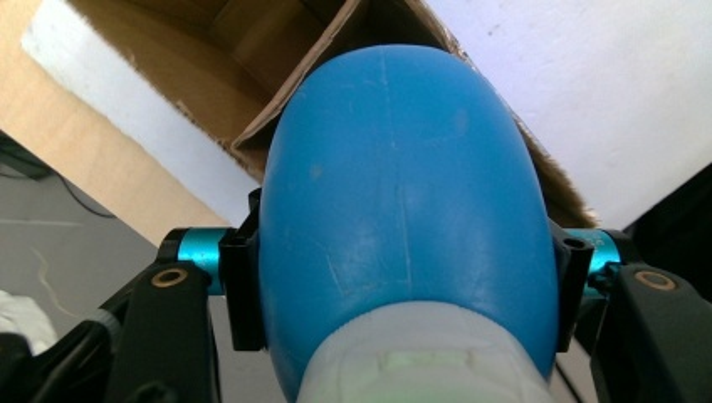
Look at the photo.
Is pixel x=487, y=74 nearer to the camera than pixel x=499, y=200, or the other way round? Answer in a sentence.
Looking at pixel x=499, y=200 and pixel x=487, y=74, what sits nearer the lens is pixel x=499, y=200.
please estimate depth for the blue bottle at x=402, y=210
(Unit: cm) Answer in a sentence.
The estimated depth of the blue bottle at x=402, y=210 from the camera is 7 centimeters.
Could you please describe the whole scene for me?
A rounded blue object with a whitish end, which looks like a bottle, is held between the black jaws of a gripper. Behind it is an open cardboard box with a divider, resting among white and light wood-coloured surfaces. A grey floor with a dark cable and some white material is visible at the left.
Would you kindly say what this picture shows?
A black gripper with teal joints holds a smooth blue object with a whitish end above an open cardboard box.
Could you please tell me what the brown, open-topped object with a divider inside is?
A cardboard box
